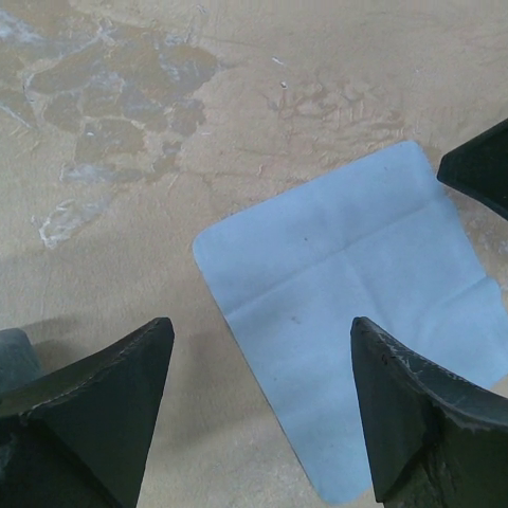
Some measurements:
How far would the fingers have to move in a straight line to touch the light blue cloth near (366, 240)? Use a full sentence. The light blue cloth near (366, 240) sits 8.4 cm from the gripper's fingertips.
